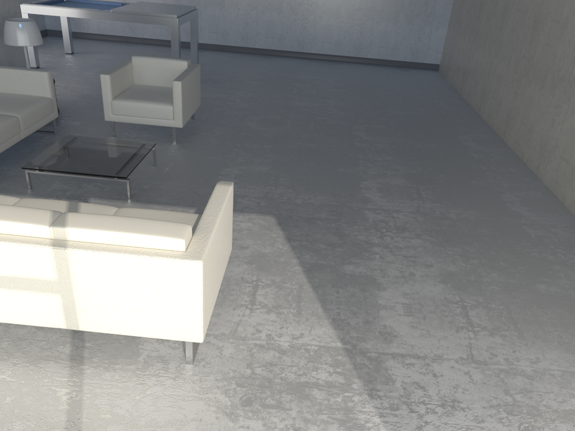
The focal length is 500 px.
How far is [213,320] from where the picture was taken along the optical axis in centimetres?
259

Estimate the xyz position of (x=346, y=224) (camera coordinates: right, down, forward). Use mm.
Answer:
(426, 67, 3611)

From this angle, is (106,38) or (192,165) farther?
(106,38)

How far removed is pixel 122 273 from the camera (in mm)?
2068

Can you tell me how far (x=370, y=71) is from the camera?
27.4ft

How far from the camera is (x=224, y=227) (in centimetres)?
253

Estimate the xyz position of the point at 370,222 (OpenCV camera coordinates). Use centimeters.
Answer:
(61, 5, 367)

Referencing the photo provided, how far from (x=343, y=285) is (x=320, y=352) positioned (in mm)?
586

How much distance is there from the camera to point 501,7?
608 centimetres

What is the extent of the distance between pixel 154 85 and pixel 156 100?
0.55m

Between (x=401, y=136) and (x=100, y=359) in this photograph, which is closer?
(x=100, y=359)

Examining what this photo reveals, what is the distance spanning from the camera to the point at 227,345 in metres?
2.44

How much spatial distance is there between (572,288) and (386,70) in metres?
6.19

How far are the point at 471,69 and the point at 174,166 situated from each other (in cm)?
477

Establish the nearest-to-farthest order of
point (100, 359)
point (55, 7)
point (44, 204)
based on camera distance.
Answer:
point (100, 359), point (44, 204), point (55, 7)

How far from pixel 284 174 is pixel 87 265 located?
246 centimetres

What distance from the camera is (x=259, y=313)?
2.67 m

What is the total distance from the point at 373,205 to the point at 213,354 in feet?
6.55

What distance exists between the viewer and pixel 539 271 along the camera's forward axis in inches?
128

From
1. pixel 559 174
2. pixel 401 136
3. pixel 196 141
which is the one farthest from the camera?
pixel 401 136

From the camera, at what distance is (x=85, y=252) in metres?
2.03

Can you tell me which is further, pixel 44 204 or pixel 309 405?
pixel 44 204

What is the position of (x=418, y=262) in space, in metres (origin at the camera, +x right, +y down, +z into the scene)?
(0.85, 0.30, 3.24)
